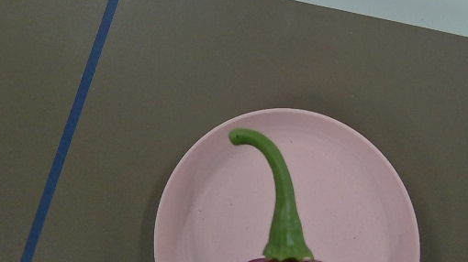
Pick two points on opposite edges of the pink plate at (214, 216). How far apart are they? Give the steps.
Physical size: about 19.6 cm
Edges: (158, 211), (413, 211)
Size in the image = 413 - 158 = 255 px
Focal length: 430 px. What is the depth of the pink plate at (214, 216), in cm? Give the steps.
Distance from the camera = focal length * physical size / size in the image = 430 * 19.6 / 255 = 33.1 cm
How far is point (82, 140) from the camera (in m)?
0.39
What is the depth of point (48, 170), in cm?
38.7
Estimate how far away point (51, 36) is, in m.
0.41
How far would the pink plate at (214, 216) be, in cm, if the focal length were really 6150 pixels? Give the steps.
Distance from the camera = focal length * physical size / size in the image = 6150 * 19.6 / 255 = 472.7 cm
